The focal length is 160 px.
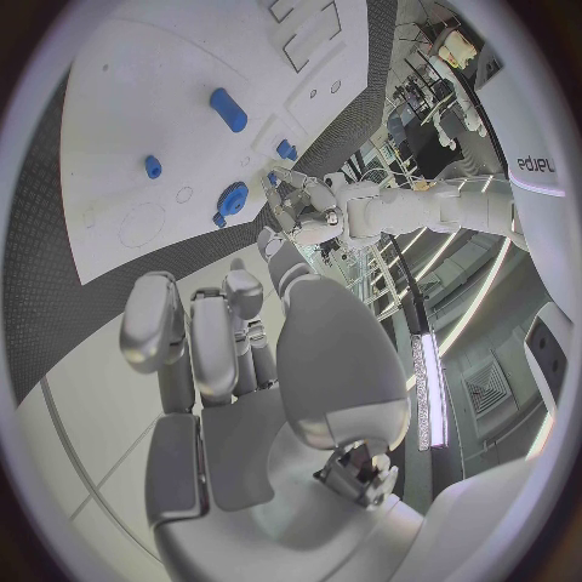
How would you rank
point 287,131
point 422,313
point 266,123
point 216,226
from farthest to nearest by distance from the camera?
point 422,313, point 216,226, point 287,131, point 266,123

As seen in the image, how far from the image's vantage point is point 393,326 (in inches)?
91.14

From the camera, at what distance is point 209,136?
0.135 metres

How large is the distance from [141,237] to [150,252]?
1.82 inches

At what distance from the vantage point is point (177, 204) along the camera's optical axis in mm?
180

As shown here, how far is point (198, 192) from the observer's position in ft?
0.640

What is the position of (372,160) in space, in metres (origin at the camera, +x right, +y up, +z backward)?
(1.425, 1.701, -2.124)

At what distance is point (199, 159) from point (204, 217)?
111mm

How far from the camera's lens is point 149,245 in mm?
189

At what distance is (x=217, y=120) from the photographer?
0.410 ft

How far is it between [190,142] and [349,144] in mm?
527

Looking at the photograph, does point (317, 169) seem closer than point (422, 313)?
Yes

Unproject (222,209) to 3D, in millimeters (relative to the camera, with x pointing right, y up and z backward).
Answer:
(-109, 112, -256)

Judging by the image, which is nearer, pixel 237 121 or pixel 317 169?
pixel 237 121

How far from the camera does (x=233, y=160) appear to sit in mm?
198

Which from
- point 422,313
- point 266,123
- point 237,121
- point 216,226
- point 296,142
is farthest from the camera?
point 422,313

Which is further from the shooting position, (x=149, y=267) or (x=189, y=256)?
(x=189, y=256)

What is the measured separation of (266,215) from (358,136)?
384mm

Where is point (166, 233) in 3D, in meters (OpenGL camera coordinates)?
(-0.180, 0.069, -0.203)

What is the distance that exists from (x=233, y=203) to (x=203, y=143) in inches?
4.72

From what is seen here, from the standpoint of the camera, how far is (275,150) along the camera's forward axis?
0.238 m

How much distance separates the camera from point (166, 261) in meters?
0.256

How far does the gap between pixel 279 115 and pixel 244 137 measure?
0.057m
